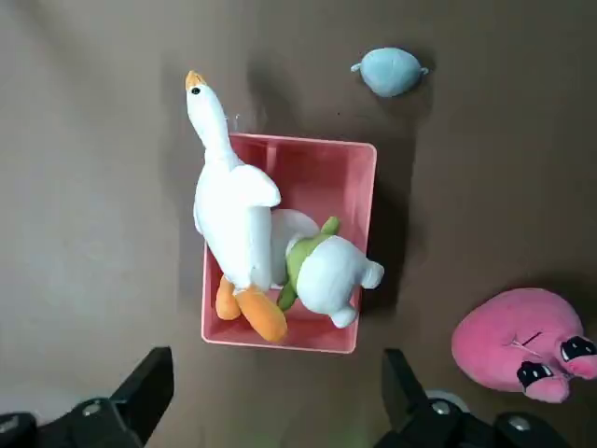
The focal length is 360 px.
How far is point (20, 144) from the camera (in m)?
0.622
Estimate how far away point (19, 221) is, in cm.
64.0
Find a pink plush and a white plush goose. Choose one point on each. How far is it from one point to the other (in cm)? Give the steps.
Pink plush: at (520, 343), depth ≈ 52.6 cm
White plush goose: at (235, 195), depth ≈ 45.0 cm
Offset across the image ≈ 45.6 cm
Depth offset = 52.6 − 45.0 = 7.6 cm
Total distance = √(offset across the image² + depth offset²) = √(45.6² + 7.6²) = 46.2 cm
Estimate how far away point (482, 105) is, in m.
0.602
